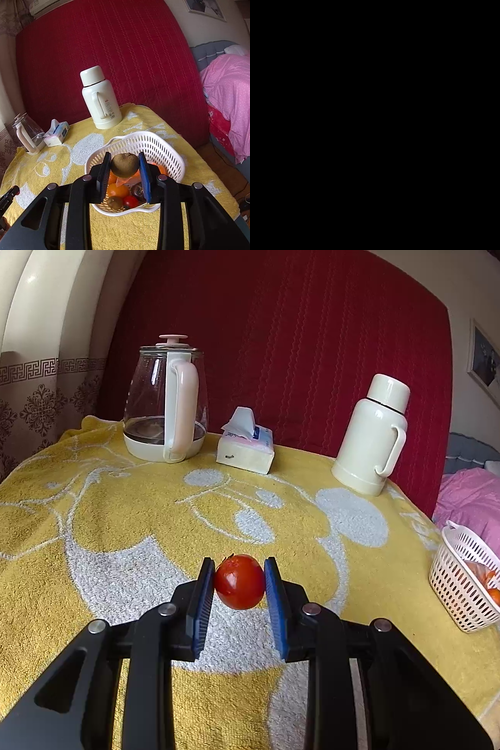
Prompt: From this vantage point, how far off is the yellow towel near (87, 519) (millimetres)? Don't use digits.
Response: two hundred three millimetres

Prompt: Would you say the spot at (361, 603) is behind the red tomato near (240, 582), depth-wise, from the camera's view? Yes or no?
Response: yes

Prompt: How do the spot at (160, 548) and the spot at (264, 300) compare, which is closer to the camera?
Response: the spot at (160, 548)

